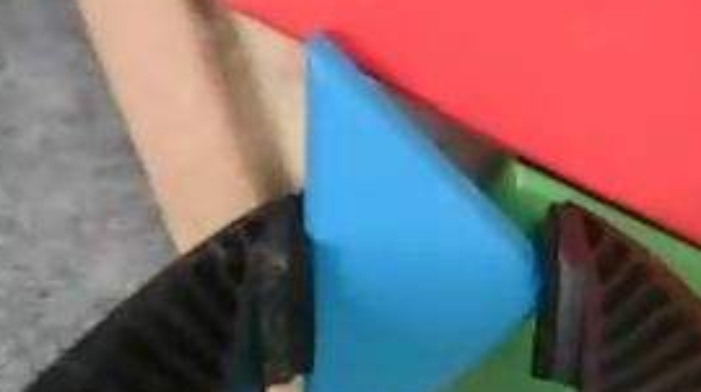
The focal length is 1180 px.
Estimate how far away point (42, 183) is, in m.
0.13
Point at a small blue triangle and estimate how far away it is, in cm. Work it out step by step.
Position in the image: (424, 273)
Opposite edges: (314, 260), (532, 262)
Size in pixels = √((532 - 314)² + (262 - 260)²) = 218 px
Actual size ≈ 2.1 cm
Depth = focal length × actual size / size in pixels = 1180 × 2.1 / 218 = 11.4 cm
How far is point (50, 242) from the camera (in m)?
0.14
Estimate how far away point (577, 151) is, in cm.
12.5
